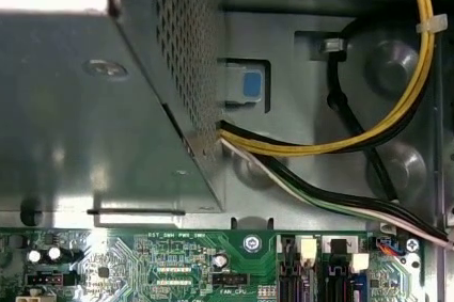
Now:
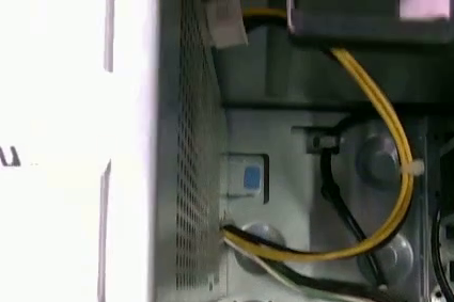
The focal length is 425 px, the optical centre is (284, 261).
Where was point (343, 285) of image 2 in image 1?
[351, 197]
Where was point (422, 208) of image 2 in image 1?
[436, 118]
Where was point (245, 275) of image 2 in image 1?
[244, 190]
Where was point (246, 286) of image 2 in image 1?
[245, 202]
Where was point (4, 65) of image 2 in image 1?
out of view
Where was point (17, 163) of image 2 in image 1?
out of view
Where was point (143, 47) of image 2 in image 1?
out of view
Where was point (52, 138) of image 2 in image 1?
out of view
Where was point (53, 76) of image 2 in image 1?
out of view
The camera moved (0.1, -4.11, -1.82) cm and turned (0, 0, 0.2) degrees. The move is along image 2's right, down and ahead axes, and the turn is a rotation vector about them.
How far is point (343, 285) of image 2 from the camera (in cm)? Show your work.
Match in image 1: (351, 197)
Lens distortion: small
Without the rotation = (351, 197) rotated by (0, 0, -0.2) degrees = (351, 197)
Shift in y = 197 - 285 = -88 px
Pixels from centre = 197 - 261 = -64 px
Depth = (focal length * move down - pixels from centre * move ahead) / shift = (425 * (-4.11) - (-64) * (-1.82)) / (-88) = (-1746.75 - 116.48) / (-88) = -1863.23 / (-88) = 21.2 cm
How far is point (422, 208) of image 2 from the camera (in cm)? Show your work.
Match in image 1: (436, 118)
Lens distortion: small
Without the rotation = (436, 118) rotated by (0, 0, -0.2) degrees = (435, 117)
Shift in y = 117 - 208 = -91 px
Pixels from centre = 117 - 261 = -144 px
Depth = (focal length * move down - pixels from centre * move ahead) / shift = (425 * (-4.11) - (-144) * (-1.82)) / (-91) = (-1746.75 - 262.08) / (-91) = -2008.83 / (-91) = 22.1 cm
